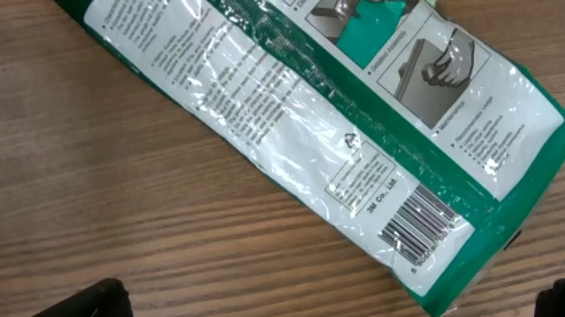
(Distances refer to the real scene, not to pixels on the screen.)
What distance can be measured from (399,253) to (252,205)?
0.088m

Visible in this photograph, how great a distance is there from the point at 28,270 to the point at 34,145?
6.9 cm

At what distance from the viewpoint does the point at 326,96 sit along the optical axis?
217mm

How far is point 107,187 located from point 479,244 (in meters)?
0.209

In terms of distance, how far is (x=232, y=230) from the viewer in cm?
25.8

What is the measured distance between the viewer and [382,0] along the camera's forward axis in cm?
21.3

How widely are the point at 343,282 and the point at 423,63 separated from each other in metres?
0.135

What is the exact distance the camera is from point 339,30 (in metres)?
0.213

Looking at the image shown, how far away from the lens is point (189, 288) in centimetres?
25.7

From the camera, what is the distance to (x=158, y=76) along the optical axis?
0.235 meters

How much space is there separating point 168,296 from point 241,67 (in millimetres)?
135

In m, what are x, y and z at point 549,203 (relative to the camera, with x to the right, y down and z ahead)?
(0.171, 0.030, 0.259)

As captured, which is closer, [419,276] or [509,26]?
[419,276]

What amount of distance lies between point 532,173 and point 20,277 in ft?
0.935

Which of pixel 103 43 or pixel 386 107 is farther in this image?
pixel 103 43

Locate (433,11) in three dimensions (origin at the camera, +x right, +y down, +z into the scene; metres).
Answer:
(0.078, -0.076, 0.215)

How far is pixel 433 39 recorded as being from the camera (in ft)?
0.694

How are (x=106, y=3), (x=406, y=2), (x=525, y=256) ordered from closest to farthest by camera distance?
(x=406, y=2)
(x=106, y=3)
(x=525, y=256)

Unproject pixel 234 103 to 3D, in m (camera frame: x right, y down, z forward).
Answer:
(-0.023, -0.028, 0.226)

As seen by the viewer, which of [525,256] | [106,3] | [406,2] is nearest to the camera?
[406,2]

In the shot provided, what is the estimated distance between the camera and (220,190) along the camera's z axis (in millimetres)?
258

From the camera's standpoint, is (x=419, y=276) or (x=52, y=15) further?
(x=52, y=15)

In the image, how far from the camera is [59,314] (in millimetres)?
81
